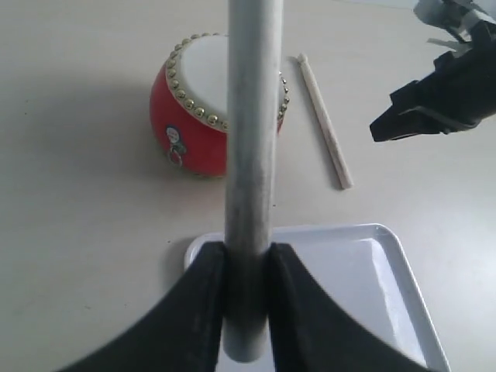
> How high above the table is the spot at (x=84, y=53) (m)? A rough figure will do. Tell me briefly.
Its height is 0.00m.
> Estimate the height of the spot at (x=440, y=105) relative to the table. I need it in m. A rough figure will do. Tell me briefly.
It's 0.17m up.
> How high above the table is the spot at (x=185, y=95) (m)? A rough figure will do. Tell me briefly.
Its height is 0.10m.
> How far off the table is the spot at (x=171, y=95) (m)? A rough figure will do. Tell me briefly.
It's 0.09m up.
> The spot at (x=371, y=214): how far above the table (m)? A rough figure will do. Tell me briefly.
It's 0.00m up.
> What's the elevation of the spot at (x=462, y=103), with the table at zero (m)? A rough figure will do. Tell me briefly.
Its height is 0.18m.
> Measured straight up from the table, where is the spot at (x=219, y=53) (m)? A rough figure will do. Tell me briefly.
It's 0.11m up.
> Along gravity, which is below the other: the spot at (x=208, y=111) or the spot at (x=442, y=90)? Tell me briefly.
It's the spot at (x=208, y=111).
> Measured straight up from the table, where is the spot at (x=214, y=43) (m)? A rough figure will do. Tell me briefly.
It's 0.11m up.
